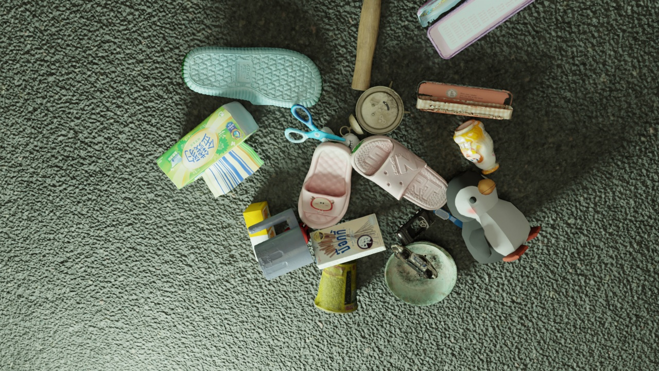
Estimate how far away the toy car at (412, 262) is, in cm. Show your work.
Opposite edges: (393, 244), (436, 277)
Physical size across the line of sight ≈ 11.4 cm
Size in the image = sqrt((436 - 393)^2 + (277 - 244)^2) = 54 px
Focal length ≈ 470 px
Depth = focal length * physical size / size in the image = 470 * 11.4 / 54 = 99.2 cm
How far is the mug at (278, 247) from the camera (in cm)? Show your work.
Opposite edges: (269, 217), (290, 271)
Physical size across the line of sight ≈ 12.2 cm
Size in the image = sqrt((290 - 269)^2 + (271 - 217)^2) = 58 px
Depth = focal length * physical size / size in the image = 470 * 12.2 / 58 = 98.9 cm
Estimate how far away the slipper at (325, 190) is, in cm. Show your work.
Opposite edges: (341, 143), (315, 229)
Physical size across the line of sight ≈ 18.7 cm
Size in the image = sqrt((341 - 315)^2 + (229 - 143)^2) = 90 px
Depth = focal length * physical size / size in the image = 470 * 18.7 / 90 = 97.7 cm
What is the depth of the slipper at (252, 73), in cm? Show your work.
Opposite edges: (182, 70), (321, 80)
Physical size across the line of sight ≈ 27.7 cm
Size in the image = sqrt((321 - 182)^2 + (80 - 70)^2) = 139 px
Depth = focal length * physical size / size in the image = 470 * 27.7 / 139 = 93.7 cm
